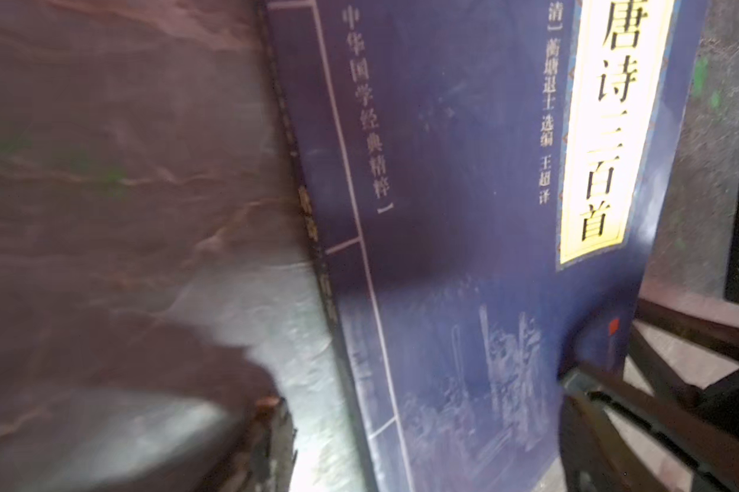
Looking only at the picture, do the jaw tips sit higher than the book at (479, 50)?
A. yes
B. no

B

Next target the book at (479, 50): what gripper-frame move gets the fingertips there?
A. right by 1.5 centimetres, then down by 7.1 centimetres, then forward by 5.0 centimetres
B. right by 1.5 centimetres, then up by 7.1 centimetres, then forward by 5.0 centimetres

B

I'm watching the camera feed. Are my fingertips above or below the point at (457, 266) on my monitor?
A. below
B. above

A

